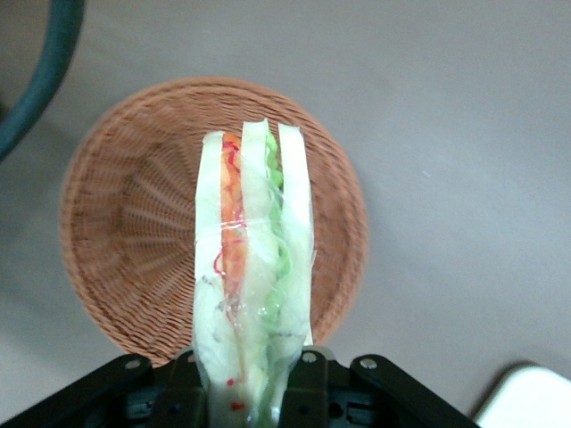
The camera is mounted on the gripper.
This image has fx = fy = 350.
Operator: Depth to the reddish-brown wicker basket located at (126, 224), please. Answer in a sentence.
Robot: The camera is separated from the reddish-brown wicker basket located at (126, 224) by 37 centimetres.
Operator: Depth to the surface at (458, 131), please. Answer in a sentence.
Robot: The camera is separated from the surface at (458, 131) by 35 centimetres.
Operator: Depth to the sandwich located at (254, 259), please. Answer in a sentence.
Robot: The camera is separated from the sandwich located at (254, 259) by 13 centimetres.
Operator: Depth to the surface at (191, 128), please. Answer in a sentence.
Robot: The camera is separated from the surface at (191, 128) by 35 centimetres.
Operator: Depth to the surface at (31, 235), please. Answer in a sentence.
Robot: The camera is separated from the surface at (31, 235) by 39 centimetres.
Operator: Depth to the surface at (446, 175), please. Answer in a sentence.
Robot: The camera is separated from the surface at (446, 175) by 35 centimetres.
